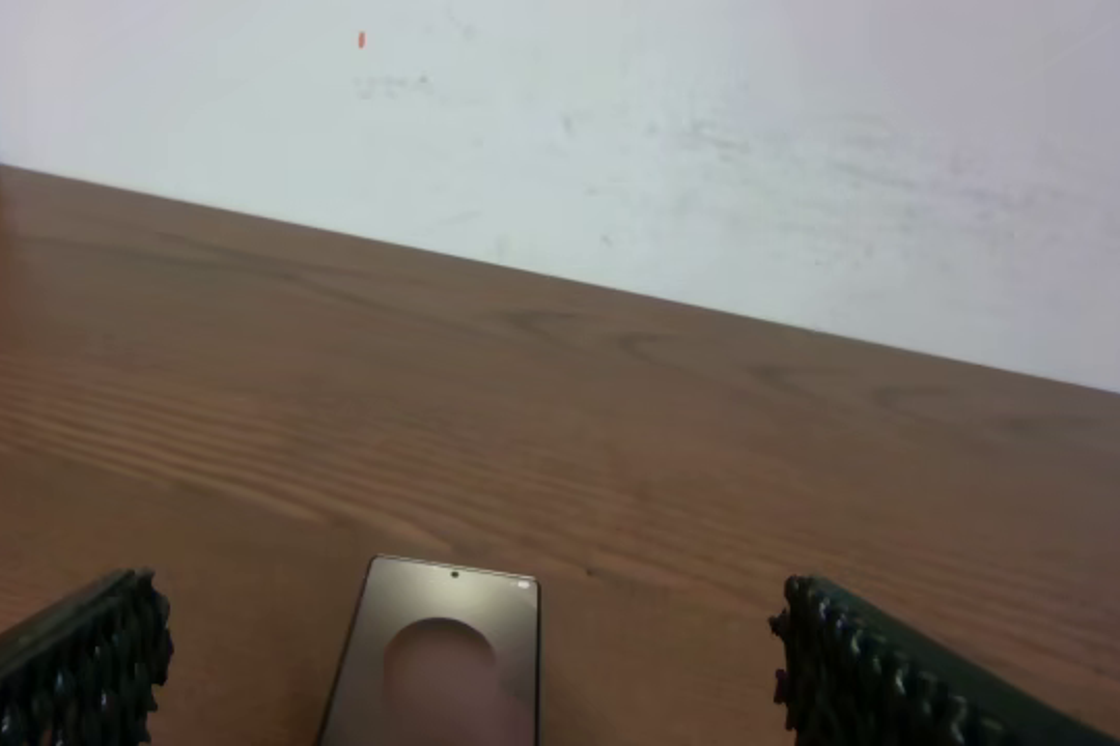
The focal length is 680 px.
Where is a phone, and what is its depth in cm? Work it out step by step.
Position in the image: (434, 686)
Edge pixels: (345, 650), (540, 650)
Span in the image = 540 - 345 = 195 px
Real span ≈ 7.9 cm
Distance = focal length · real span / span in the image = 680 · 7.9 / 195 = 27.5 cm
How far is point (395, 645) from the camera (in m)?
0.27
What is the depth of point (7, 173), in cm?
59.8
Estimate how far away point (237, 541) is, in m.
0.30
